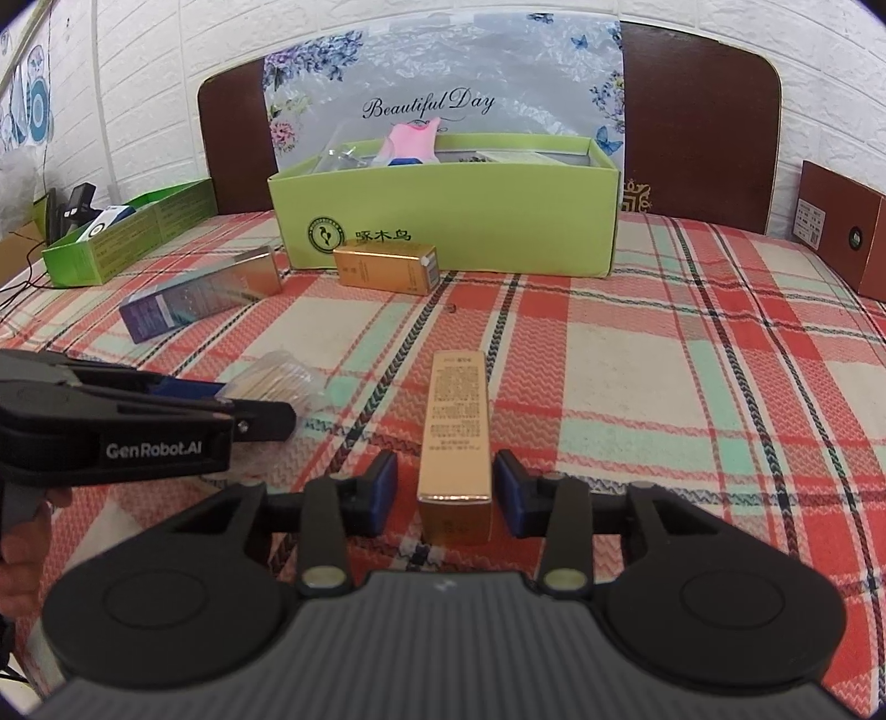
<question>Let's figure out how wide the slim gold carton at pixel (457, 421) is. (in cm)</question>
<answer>2.1 centimetres</answer>
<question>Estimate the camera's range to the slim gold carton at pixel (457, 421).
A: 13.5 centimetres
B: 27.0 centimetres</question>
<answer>A</answer>
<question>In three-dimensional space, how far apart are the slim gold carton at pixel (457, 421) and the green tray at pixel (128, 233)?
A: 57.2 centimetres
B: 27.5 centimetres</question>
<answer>A</answer>
